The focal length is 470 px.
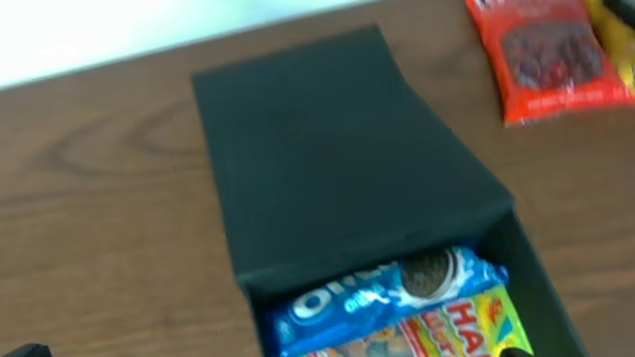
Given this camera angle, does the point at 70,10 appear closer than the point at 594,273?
No

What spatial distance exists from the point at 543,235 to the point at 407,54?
21.5cm

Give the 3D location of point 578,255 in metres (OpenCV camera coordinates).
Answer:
(0.214, 0.065, 0.410)

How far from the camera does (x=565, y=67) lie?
45.2 cm

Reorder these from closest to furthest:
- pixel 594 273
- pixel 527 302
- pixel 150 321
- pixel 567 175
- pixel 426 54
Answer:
pixel 527 302
pixel 150 321
pixel 594 273
pixel 567 175
pixel 426 54

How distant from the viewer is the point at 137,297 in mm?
381

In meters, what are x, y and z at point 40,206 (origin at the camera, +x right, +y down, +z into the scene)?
(-0.258, 0.025, 0.413)

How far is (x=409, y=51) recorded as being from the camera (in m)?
0.497

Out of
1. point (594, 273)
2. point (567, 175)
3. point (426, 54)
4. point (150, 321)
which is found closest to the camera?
point (150, 321)

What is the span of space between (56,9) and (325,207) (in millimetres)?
329

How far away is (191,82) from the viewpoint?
0.475 m

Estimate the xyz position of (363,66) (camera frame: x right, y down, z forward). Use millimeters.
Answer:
(44, -111, 487)

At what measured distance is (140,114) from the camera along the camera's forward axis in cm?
45.9

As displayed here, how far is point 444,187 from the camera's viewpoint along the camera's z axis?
36.0cm

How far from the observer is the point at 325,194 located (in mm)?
370

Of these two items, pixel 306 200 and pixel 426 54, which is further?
pixel 426 54

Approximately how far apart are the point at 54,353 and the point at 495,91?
46.2cm

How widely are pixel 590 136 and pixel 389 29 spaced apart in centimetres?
21.5

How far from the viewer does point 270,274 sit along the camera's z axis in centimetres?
31.5

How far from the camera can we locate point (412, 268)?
1.158ft

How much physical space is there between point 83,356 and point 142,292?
0.068 m

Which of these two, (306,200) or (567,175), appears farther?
(567,175)

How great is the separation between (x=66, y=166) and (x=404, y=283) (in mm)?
327
